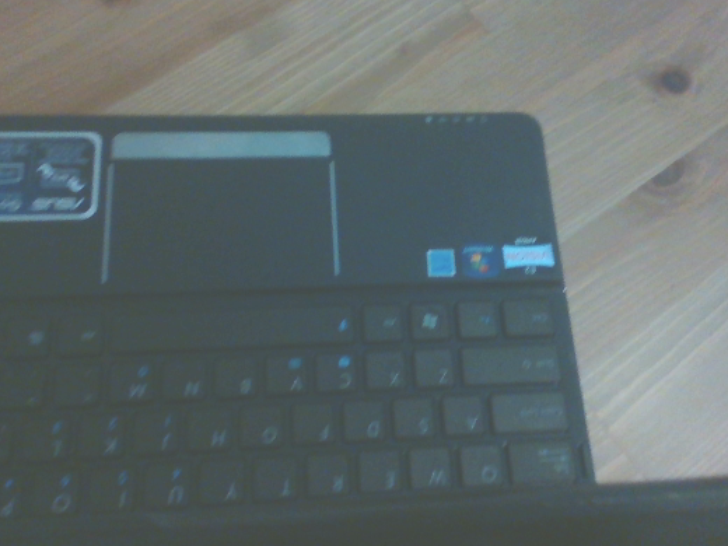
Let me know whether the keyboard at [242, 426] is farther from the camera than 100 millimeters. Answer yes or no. Yes.
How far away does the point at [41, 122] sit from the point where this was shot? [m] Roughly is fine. ~0.33 meters.
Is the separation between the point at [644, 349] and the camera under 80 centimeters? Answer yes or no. Yes.
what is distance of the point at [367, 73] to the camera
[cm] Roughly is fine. ~36 centimeters.
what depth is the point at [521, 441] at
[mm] ~310 millimeters.
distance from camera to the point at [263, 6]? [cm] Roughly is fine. ~37 centimeters.
